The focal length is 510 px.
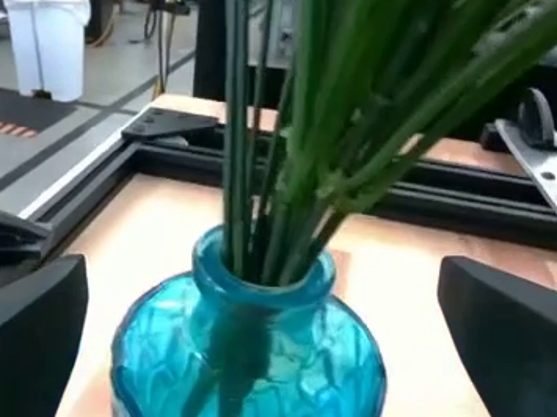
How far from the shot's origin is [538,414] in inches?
3.34

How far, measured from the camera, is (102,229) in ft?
0.945

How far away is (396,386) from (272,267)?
15.0cm

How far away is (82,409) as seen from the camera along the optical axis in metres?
0.186

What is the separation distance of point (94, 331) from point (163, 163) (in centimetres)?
15.6

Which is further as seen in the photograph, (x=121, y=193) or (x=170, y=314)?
(x=121, y=193)

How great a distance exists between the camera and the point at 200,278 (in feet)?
0.337

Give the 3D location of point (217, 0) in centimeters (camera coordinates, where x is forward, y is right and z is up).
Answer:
(66.2, -8.2, 27.8)

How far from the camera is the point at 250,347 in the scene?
0.100 m

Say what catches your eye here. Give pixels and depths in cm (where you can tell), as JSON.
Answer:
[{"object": "blue glass vase", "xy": [248, 362]}, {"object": "black frame rail", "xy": [184, 137], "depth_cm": 37.6}]

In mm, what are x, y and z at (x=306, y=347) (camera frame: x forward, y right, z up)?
(104, 5, -28)

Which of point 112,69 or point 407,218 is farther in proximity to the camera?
point 112,69

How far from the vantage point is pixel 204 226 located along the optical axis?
30.8cm

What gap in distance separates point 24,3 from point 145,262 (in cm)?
266.5

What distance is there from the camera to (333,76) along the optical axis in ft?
0.243

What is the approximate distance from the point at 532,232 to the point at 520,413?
277 millimetres

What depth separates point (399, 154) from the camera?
0.081m

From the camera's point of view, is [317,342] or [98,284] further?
[98,284]
